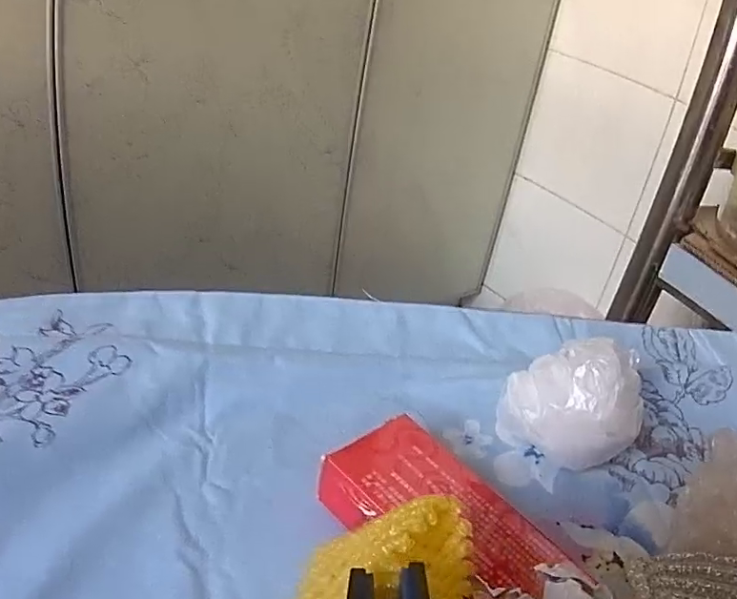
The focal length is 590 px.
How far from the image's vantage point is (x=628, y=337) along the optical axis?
33.3 cm

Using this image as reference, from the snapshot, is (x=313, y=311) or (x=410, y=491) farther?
(x=313, y=311)

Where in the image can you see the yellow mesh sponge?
(384, 553)

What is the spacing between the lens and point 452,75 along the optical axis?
86.2cm

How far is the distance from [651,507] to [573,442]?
5.8cm

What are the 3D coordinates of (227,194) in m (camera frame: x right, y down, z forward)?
(-0.179, -0.140, 0.737)

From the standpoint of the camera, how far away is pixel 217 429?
0.774 feet

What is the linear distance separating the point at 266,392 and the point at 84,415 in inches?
3.19

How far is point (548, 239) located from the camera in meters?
1.06

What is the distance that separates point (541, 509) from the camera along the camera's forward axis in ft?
0.75

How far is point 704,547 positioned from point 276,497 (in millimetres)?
160

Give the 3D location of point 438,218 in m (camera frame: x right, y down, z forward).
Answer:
(0.119, -0.142, 1.017)

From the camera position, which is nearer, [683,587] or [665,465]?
[683,587]

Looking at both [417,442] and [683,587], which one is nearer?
[683,587]

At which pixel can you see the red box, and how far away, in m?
(399, 460), 0.207 m

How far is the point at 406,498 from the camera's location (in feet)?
0.63

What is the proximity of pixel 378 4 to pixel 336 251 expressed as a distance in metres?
0.38

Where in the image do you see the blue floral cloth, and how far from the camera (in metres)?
(87, 515), 0.189 metres

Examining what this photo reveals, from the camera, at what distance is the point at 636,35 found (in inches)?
31.98

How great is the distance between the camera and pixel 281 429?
242 mm
